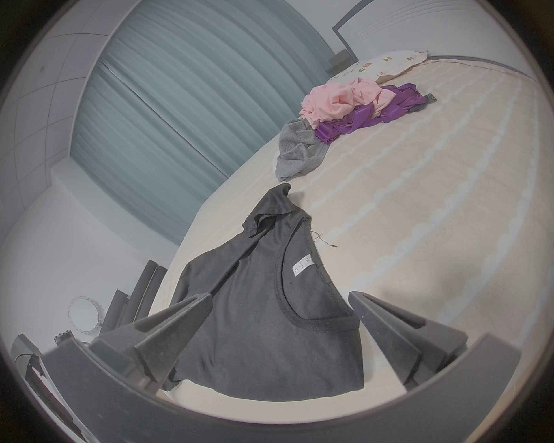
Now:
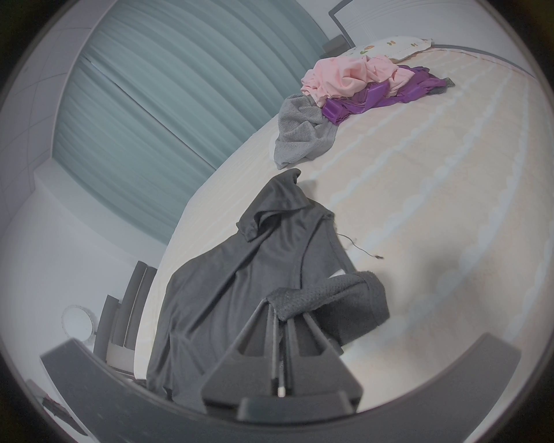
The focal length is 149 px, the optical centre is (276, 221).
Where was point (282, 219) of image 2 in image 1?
[276, 221]
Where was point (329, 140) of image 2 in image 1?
[319, 158]
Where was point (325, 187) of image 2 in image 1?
[309, 197]
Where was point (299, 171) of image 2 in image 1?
[289, 186]
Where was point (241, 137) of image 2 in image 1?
[251, 147]
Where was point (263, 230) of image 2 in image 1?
[261, 229]
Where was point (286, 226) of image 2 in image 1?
[278, 226]
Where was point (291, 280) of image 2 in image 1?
[276, 263]
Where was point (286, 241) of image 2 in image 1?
[277, 237]
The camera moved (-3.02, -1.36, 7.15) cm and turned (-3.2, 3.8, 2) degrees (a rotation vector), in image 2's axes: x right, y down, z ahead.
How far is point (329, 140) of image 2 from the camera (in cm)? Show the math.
Same point in image 1: (319, 158)
Lens distortion: too large to triangulate
Depth ≈ 26.8 cm
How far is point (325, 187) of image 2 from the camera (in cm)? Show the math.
Same point in image 1: (309, 197)
Lens distortion: small
Corrected for the turn = (309, 197) rotated by (3.2, -3.8, -2) degrees = (298, 188)
Parallax in x = 298 - 325 = -27 px
Pixels from centre = 298 - 276 = 22 px
Depth = (focal length × move right - pixels from centre × move ahead) / parallax = (149 × (-3.02) - 22 × 7.15) / (-27) = (-449.98 - 157.3) / (-27) = -607.28 / (-27) = 22.5 cm
